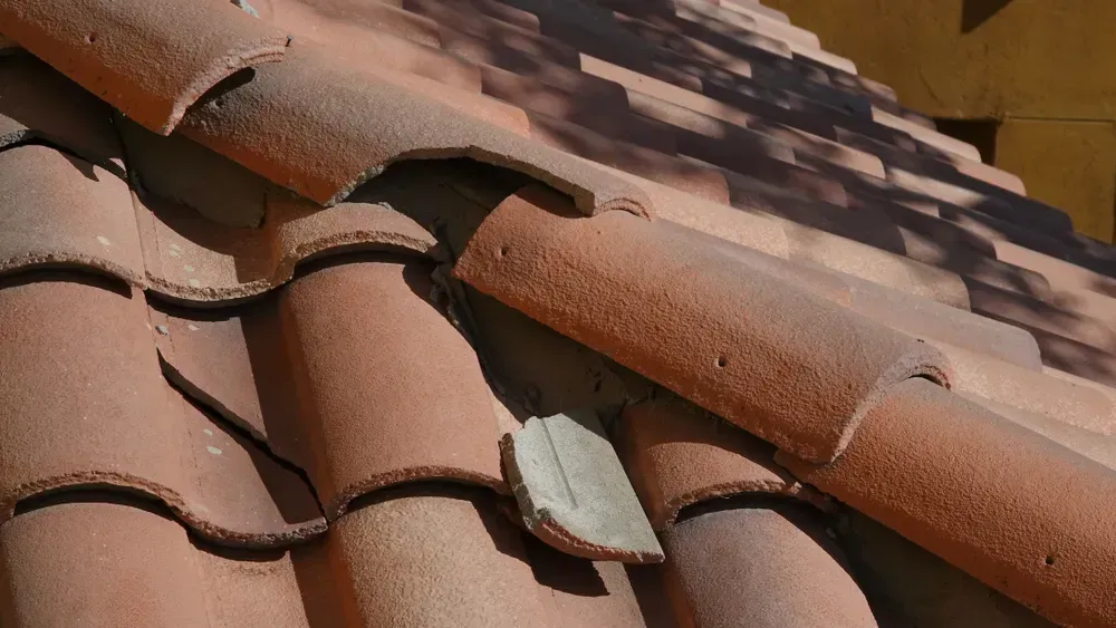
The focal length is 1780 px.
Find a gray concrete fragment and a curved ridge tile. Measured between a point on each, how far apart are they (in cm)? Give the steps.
Gray concrete fragment: at (577, 490), depth ≈ 128.0 cm
Curved ridge tile: at (694, 321), depth ≈ 132.5 cm
Difference in the image plane ≈ 15.0 cm
Depth difference = 132.5 - 128.0 = 4.5 cm
Straight-line distance = sqrt(difference in the image plane^2 + depth difference^2) = sqrt(15.0^2 + 4.5^2) = 15.7 cm
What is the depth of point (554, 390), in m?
1.374
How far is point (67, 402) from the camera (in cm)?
119.3
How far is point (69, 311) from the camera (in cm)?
125.5
